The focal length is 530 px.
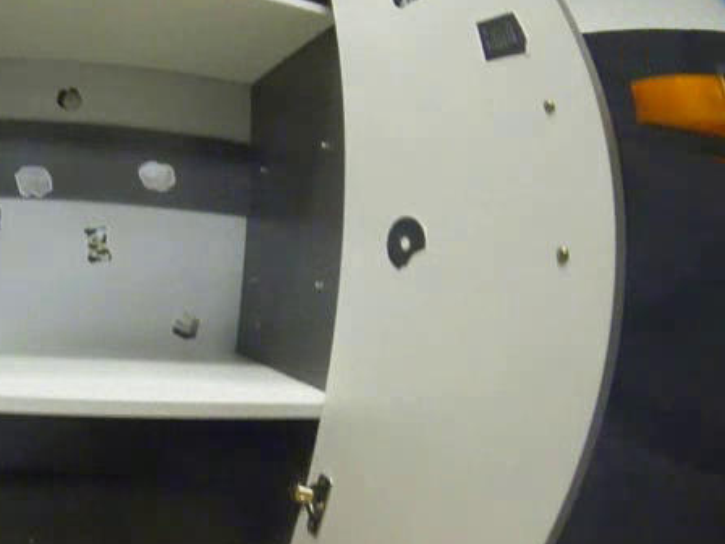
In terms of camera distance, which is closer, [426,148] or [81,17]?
[426,148]

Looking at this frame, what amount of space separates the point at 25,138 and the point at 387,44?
0.43 m

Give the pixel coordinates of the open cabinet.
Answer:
(59, 381)

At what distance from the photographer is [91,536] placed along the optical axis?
14.49 inches

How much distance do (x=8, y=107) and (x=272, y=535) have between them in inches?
24.71

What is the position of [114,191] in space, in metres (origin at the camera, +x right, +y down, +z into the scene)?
(-0.288, -0.118, 0.569)

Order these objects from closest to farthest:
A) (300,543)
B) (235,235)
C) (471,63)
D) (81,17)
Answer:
(471,63)
(300,543)
(81,17)
(235,235)

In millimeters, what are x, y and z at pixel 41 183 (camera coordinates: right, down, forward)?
(-359, -133, 516)

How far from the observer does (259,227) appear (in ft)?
2.06

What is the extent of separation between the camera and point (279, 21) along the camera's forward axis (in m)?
0.51

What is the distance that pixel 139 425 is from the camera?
1.778 feet

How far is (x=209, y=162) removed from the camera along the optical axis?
2.112 ft

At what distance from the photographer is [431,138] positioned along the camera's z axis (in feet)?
1.19

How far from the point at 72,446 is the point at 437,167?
51.1 centimetres

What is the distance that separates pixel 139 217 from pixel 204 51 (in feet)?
0.84

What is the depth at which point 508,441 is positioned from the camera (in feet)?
0.89

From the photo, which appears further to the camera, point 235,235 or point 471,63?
point 235,235

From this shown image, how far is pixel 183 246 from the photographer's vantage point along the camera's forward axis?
2.034 ft
